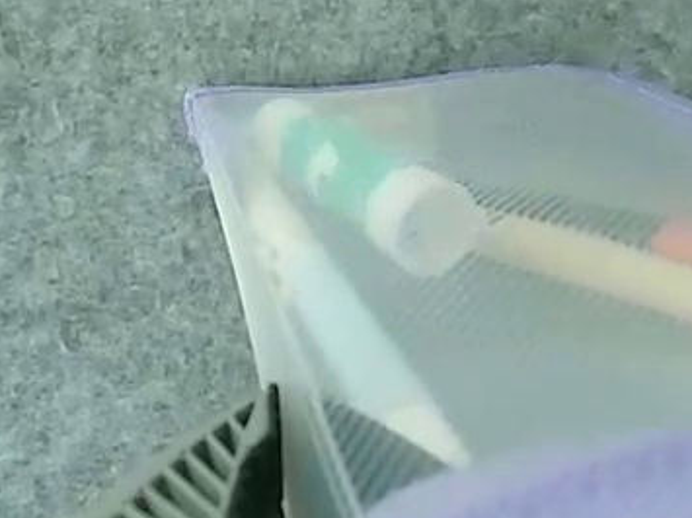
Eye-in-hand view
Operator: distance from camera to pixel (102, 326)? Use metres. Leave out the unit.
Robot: 0.262
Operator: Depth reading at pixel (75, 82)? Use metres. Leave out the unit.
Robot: 0.269
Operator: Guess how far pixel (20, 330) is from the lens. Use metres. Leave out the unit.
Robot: 0.260
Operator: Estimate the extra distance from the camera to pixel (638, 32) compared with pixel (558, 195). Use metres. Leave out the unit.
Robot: 0.051
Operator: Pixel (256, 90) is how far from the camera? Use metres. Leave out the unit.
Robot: 0.273
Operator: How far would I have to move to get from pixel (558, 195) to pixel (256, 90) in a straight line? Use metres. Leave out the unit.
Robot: 0.098
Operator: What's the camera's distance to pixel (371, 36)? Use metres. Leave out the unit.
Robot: 0.279
